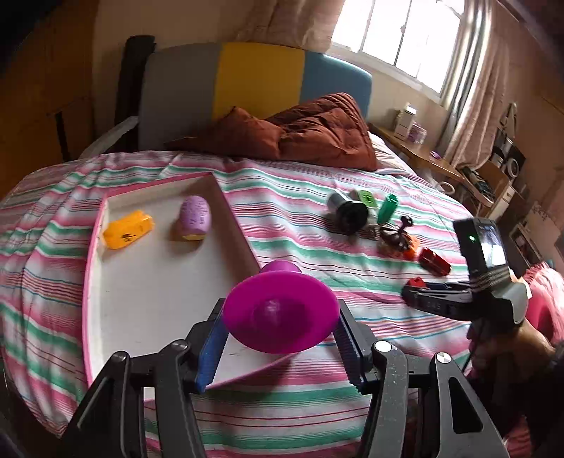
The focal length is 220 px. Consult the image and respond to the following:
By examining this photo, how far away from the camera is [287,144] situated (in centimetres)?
44.3

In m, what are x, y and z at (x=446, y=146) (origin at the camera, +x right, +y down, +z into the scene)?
(1.328, -0.800, 1.207)

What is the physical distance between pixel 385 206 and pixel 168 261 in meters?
0.355

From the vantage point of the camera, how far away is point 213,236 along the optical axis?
0.881 ft

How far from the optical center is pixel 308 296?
0.095 meters

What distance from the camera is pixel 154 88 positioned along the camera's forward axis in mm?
663

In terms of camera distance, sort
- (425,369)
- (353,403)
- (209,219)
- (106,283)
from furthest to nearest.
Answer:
(209,219) > (106,283) > (353,403) > (425,369)

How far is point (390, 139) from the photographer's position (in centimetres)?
97.4

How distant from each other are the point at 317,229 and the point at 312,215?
0.032m

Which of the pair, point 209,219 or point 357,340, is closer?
point 357,340

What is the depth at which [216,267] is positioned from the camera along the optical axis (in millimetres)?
237

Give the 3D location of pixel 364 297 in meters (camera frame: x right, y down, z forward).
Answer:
(0.105, 0.063, 0.250)

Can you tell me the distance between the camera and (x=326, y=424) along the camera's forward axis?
0.140 meters

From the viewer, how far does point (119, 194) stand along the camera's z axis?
26.5cm

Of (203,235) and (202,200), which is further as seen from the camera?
(202,200)

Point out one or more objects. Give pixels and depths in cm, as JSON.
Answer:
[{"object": "small white box", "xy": [404, 121], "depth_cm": 93.8}]

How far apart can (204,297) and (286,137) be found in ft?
1.289

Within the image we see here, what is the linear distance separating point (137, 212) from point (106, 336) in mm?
166
